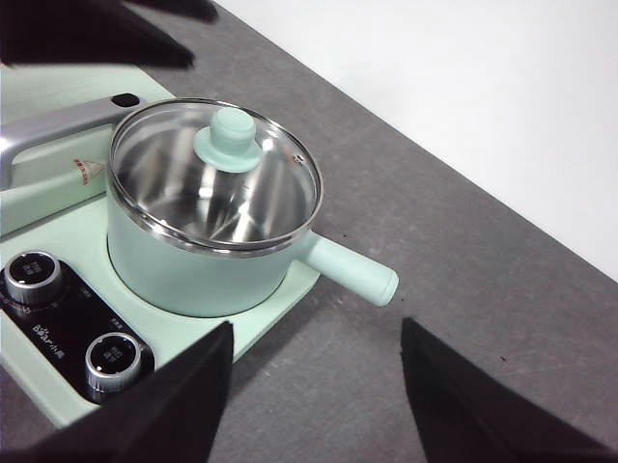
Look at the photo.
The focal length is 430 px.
**In the camera on the hand, the dials at (114, 356) are how much up or down from the gripper center line?**
Down: 10.5 cm

**If I wanted my jaws lined up with the dials at (114, 356), how far would I slide sideways?**
Left: 13.0 cm

**So how far away from us is the dials at (114, 356) in this picture?**
28.1 cm

**Estimate the distance between the fingertips and the steamer at (194, 275).**
19.5 cm

